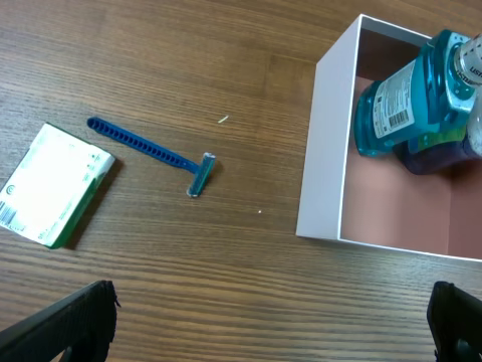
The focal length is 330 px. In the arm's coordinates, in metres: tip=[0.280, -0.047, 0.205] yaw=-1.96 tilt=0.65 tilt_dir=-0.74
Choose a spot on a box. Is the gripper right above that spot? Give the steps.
Box: pixel (37, 207)
Spot straight below the gripper: (210, 250)
Offset right in the image ≈ -0.137 m
Offset up in the image ≈ 0.034 m
Image right, in the arm's axes = (cos(yaw), sin(yaw)) = (cos(-1.96), sin(-1.96)) = (-0.379, -0.925)
Image up, in the arm's axes = (-sin(yaw), cos(yaw)) = (0.925, -0.379)
Move = offset right × image right + offset up × image up = -0.137 × (-0.379, -0.925) + 0.034 × (0.925, -0.379) = (0.083, 0.114) m
New position = tip + move = (0.280, -0.047) + (0.083, 0.114) = (0.363, 0.067) m
Length of the move = √(0.083² + 0.114²) = 0.141 m
Lined up (within 0.02 m)? 0.141 ≥ 0.02, so no
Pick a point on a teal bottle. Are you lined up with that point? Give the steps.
Teal bottle: pixel (417, 104)
Spot straight below the gripper: (210, 250)
Offset right in the image ≈ 0.148 m
Offset up in the image ≈ 0.120 m
Image right, in the arm's axes = (cos(yaw), sin(yaw)) = (cos(-1.96), sin(-1.96)) = (-0.379, -0.925)
Image up, in the arm's axes = (-sin(yaw), cos(yaw)) = (0.925, -0.379)
Move = offset right × image right + offset up × image up = 0.148 × (-0.379, -0.925) + 0.120 × (0.925, -0.379) = (0.055, -0.182) m
New position = tip + move = (0.280, -0.047) + (0.055, -0.182) = (0.335, -0.229) m
Length of the move = √(0.055² + (-0.182)²) = 0.190 m
Lined up (within 0.02 m)? 0.190 ≥ 0.02, so no
